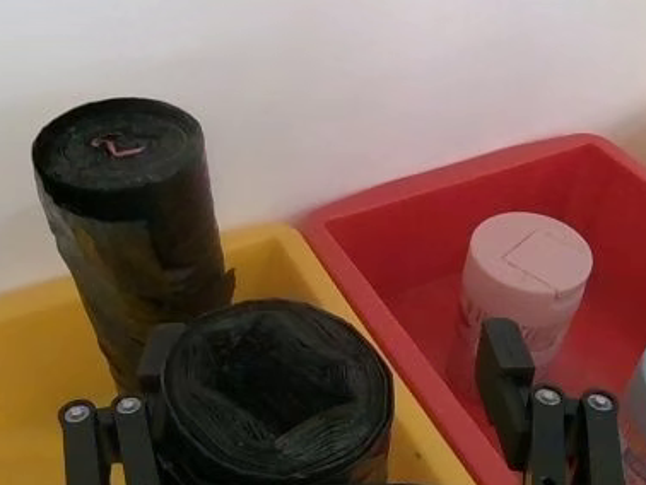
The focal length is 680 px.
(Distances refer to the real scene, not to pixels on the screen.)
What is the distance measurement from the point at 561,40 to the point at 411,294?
0.153m

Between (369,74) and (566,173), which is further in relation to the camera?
(566,173)

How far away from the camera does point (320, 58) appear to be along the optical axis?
289 millimetres

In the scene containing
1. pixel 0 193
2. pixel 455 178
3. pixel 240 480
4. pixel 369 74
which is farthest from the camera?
pixel 455 178

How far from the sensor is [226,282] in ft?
0.743

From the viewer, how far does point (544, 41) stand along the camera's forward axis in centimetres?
34.1

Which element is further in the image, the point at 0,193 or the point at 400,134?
the point at 400,134

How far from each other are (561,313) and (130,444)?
20.2 cm

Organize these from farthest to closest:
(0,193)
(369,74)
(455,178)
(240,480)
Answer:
(455,178) > (369,74) > (0,193) > (240,480)

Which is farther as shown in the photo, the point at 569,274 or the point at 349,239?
the point at 349,239

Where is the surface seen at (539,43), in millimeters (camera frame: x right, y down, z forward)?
(107, -99, 341)

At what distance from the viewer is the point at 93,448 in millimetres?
136

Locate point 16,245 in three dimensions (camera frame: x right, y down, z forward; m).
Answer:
(-0.127, 0.001, 0.277)

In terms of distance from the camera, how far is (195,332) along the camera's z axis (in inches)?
6.01

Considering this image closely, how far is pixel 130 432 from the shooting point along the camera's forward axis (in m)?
0.138

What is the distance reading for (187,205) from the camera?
0.617 ft

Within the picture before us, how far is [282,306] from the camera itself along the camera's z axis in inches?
6.18

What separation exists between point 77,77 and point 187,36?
0.141ft

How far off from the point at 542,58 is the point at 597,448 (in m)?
0.259

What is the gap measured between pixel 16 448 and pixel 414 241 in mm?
223

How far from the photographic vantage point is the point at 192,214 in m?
0.191

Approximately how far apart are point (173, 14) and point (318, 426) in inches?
6.87

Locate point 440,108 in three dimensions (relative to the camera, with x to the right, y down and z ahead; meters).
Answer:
(0.058, -0.066, 0.338)
